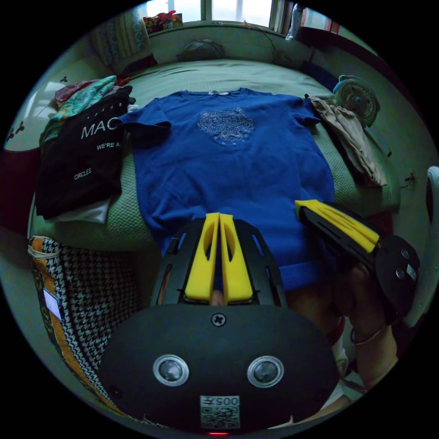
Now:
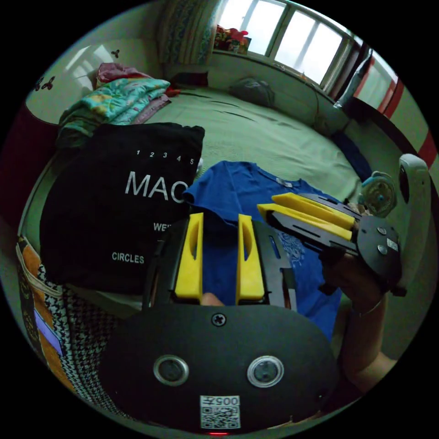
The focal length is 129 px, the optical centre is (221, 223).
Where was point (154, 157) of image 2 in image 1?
[97, 115]
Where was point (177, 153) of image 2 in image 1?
[110, 105]
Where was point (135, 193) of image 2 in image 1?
[86, 136]
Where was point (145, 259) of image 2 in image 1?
[92, 169]
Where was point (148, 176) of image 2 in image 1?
[93, 125]
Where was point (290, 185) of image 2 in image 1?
[227, 93]
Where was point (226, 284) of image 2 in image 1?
[155, 172]
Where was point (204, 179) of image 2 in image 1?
[135, 112]
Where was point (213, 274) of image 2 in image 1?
[144, 168]
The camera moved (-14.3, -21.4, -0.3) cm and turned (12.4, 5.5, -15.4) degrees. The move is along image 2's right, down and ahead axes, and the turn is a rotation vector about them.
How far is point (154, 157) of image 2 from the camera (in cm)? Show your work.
Same point in image 1: (97, 115)
Lens distortion: too large to triangulate
Depth ≈ 20.5 cm
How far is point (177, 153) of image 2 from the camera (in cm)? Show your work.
Same point in image 1: (110, 105)
Lens distortion: too large to triangulate
Depth ≈ 22.3 cm
